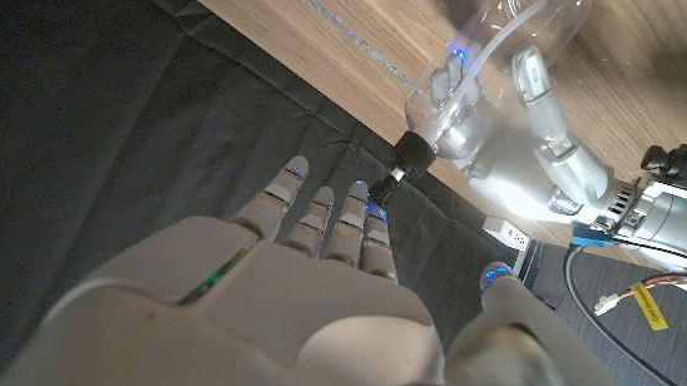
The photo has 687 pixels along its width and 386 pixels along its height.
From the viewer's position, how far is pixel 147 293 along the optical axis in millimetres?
55

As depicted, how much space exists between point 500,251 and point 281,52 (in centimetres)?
89.1

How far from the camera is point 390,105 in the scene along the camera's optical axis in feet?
1.827

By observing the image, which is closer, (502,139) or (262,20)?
(502,139)

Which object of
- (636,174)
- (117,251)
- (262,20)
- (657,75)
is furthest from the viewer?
(117,251)

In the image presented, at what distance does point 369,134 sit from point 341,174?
0.121 m

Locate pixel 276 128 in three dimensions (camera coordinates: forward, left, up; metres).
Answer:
(0.643, 0.149, 0.135)

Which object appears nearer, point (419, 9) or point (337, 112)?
point (419, 9)

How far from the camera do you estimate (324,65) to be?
535mm

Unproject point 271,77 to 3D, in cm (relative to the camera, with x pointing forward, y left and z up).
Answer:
(62.6, 15.5, 23.5)

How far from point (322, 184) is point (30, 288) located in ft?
1.813

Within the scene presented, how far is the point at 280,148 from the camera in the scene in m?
0.651

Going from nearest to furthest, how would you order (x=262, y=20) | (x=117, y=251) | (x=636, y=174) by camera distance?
(x=636, y=174) → (x=262, y=20) → (x=117, y=251)

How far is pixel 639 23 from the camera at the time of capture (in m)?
0.219

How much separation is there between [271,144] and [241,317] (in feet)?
2.022

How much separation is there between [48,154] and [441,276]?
3.066 ft

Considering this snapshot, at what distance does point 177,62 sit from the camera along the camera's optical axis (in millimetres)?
566

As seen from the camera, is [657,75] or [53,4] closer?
[657,75]

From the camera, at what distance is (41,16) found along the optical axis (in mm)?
494

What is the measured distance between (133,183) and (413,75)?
54.7 centimetres

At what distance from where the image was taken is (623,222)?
219 mm

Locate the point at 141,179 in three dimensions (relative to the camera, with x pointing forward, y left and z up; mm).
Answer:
(567, 388, 24)

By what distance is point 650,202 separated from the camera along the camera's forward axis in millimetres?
208
